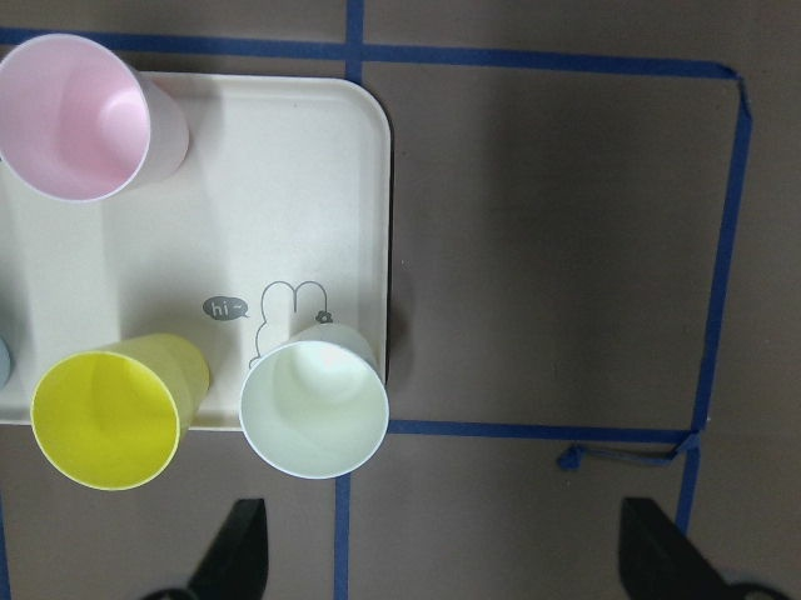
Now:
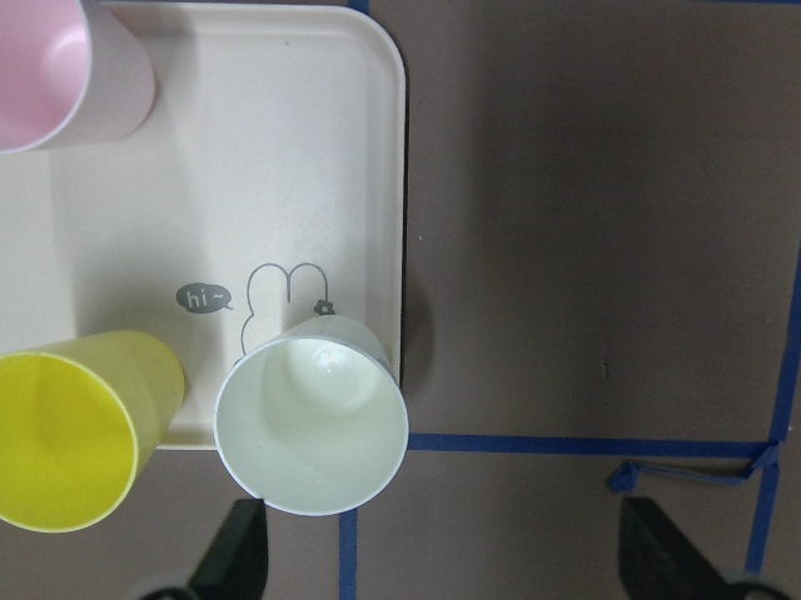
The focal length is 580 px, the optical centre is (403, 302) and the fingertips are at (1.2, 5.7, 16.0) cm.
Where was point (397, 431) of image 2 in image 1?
[380, 416]
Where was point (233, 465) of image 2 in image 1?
[253, 439]
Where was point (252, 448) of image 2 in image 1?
[266, 427]
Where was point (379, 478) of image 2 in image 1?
[365, 451]
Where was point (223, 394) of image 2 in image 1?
[245, 386]
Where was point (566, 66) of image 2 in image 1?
[520, 127]
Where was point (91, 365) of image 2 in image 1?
[146, 362]
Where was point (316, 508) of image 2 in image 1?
[315, 473]
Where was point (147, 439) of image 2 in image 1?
[184, 421]
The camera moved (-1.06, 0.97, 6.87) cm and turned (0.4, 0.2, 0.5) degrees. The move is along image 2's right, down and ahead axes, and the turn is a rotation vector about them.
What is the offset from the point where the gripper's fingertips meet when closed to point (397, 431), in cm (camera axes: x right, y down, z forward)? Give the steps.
Match in image 1: (380, 416)
Lens distortion: small
Without the rotation = (380, 416) rotated by (-0.4, -0.2, -0.5) degrees = (379, 420)
Parallax in x = 379 − 397 = -18 px
Pixels from centre = 379 − 403 = -24 px
Depth = (focal length × move right − pixels from centre × move ahead) / parallax = (580 × (-1.06) − (-24) × 6.87) / (-18) = (-614.8 − (-164.88)) / (-18) = -449.92 / (-18) = 25.0 cm
Right of the camera = (x − centre x) × depth / focal length = (397 − 403) × 25.0 / 580 = -0.3 cm
Down from the camera = (y − centre y) × depth / focal length = (431 − 302) × 25.0 / 580 = 5.6 cm
From the fingertips = (right, down, depth) − fingertips = (-0.3, 5.6, 25.0) − (1.2, 5.7, 16.0) = (-1.5, -0.1, 9.0) cm
Would the fingertips close on that exact spot? no
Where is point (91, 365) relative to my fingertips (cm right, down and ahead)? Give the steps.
Match in image 1: (146, 362)
Lens distortion: small
Without the rotation = (146, 362) rotated by (-0.4, -0.2, -0.5) degrees = (144, 368)
Parallax in x = 144 − 91 = 53 px
Pixels from centre = 144 − 403 = -259 px
Depth = (focal length × move right − pixels from centre × move ahead) / parallax = (580 × (-1.06) − (-259) × 6.87) / 53 = (-614.8 − (-1779.33)) / 53 = 1164.53 / 53 = 22.0 cm
Right of the camera = (x − centre x) × depth / focal length = (91 − 403) × 22.0 / 580 = -11.8 cm
Down from the camera = (y − centre y) × depth / focal length = (365 − 302) × 22.0 / 580 = 2.4 cm
From the fingertips = (right, down, depth) − fingertips = (-11.8, 2.4, 22.0) − (1.2, 5.7, 16.0) = (-13.0, -3.3, 6.0) cm
Would the fingertips close on that exact spot? no
